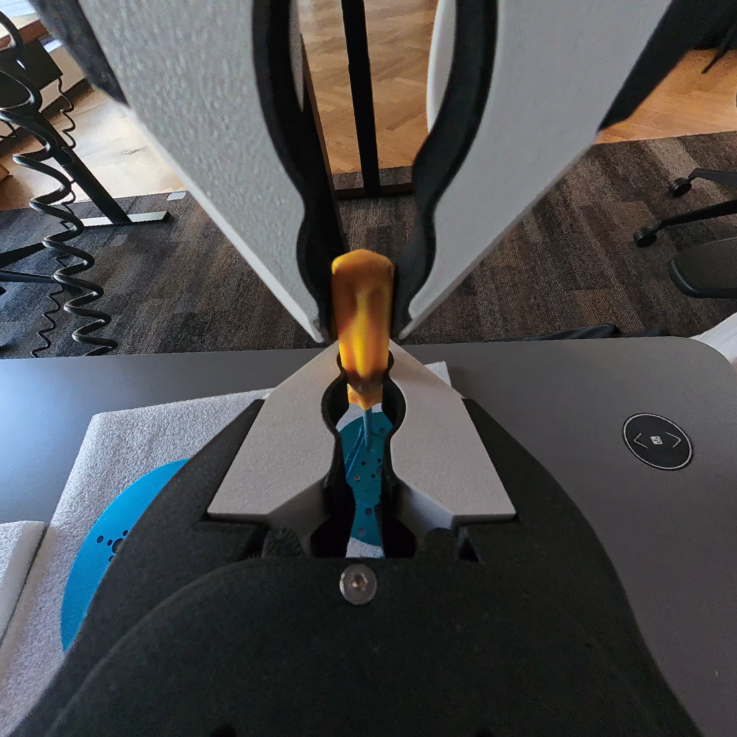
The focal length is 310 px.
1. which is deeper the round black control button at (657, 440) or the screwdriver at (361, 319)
The round black control button
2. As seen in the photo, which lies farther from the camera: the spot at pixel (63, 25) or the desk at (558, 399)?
The desk at (558, 399)
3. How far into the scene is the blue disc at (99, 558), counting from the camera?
189mm
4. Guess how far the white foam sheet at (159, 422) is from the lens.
236mm
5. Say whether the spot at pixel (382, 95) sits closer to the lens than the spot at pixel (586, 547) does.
Nope
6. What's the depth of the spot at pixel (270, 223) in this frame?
56mm
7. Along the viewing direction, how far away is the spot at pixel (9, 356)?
1311mm
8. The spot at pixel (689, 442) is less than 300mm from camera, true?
Yep
